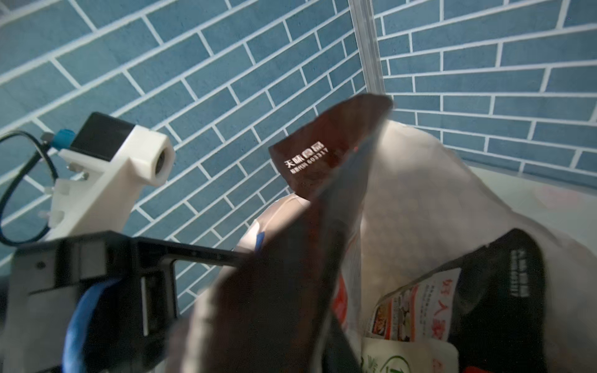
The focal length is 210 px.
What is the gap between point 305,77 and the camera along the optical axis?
1.466 ft

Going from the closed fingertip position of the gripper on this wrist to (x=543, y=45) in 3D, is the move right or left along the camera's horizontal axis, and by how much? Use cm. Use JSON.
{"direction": "right", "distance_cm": 34.1}

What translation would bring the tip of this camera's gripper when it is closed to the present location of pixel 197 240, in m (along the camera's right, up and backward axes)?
(-0.214, -0.044, -0.339)

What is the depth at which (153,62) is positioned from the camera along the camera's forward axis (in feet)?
1.02

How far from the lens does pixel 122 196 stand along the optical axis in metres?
0.12

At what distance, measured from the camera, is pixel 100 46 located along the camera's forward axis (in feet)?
0.91

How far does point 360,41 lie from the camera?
479 mm

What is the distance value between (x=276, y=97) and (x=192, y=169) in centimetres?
21.1

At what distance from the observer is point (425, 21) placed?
1.267 feet

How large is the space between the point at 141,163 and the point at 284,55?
374 mm

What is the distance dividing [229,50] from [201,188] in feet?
0.77

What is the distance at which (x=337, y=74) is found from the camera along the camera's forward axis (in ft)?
1.59

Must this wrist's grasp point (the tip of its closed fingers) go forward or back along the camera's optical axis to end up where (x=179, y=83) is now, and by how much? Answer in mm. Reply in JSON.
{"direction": "forward", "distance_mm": 240}

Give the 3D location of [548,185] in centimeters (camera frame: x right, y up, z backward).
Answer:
(43.4, 1.1, -36.5)

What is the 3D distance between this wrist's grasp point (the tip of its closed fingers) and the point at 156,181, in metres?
0.12

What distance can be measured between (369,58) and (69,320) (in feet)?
1.95

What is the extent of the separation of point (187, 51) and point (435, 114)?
50.5 cm

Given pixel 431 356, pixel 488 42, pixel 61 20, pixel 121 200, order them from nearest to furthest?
pixel 431 356, pixel 121 200, pixel 61 20, pixel 488 42

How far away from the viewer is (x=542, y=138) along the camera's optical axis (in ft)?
1.15

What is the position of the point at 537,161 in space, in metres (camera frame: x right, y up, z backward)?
(0.427, 0.051, -0.376)

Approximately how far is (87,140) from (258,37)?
0.35 m

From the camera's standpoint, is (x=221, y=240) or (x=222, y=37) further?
(x=221, y=240)

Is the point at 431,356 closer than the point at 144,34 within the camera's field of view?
Yes

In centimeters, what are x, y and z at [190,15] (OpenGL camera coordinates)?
(-16.6, 24.8, -31.5)

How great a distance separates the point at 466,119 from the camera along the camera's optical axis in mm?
427

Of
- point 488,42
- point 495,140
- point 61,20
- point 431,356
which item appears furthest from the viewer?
point 495,140

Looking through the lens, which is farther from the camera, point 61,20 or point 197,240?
point 197,240
